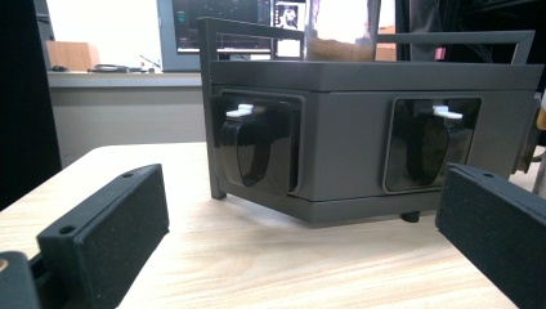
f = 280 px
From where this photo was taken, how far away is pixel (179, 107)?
approx. 151.7 centimetres

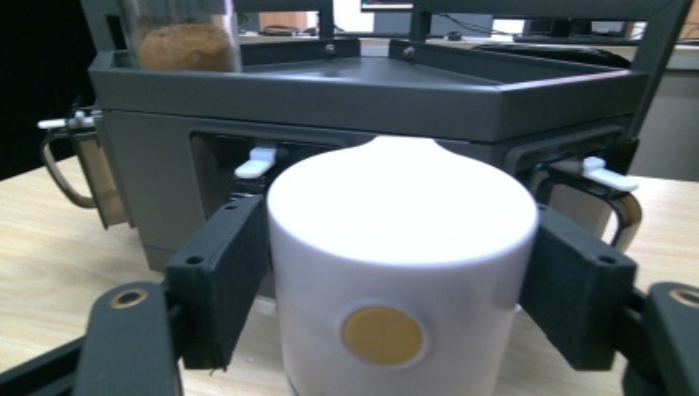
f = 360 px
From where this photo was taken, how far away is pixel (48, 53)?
approx. 121.5 centimetres

